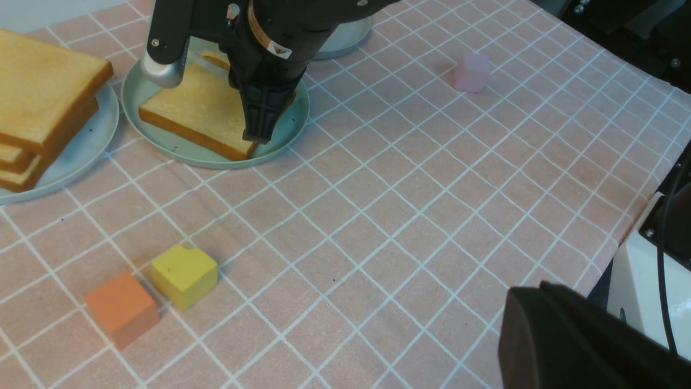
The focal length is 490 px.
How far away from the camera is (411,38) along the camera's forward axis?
0.786 meters

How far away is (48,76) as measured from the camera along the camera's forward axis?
0.445 m

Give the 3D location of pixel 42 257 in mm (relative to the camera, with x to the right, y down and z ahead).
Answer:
(-251, 47, 401)

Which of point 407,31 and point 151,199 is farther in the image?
point 407,31

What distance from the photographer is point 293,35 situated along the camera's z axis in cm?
35.3

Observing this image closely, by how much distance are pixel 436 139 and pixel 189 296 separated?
38.2 cm

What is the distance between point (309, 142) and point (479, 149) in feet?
0.764

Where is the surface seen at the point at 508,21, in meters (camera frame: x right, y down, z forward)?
(0.283, -0.319, 0.871)

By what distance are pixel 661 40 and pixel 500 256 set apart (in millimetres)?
559

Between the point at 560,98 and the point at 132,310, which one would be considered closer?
the point at 132,310

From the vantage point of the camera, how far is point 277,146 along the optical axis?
54.1cm

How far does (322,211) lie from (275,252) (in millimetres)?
75

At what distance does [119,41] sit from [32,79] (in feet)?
0.586

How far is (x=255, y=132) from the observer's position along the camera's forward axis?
43.7cm

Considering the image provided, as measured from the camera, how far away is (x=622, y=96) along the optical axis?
2.578 ft

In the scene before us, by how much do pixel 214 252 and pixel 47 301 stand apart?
0.435 feet

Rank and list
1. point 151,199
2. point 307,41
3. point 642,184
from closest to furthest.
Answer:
point 307,41 < point 151,199 < point 642,184

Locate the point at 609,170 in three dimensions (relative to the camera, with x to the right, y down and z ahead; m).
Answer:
(0.345, -0.039, 0.651)

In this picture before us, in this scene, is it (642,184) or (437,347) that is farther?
(642,184)

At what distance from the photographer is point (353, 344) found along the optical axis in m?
0.427

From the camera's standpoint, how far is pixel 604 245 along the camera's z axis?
1.877 feet

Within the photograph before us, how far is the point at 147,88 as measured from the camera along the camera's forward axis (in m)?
0.545

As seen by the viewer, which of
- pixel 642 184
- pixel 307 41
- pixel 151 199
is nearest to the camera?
pixel 307 41
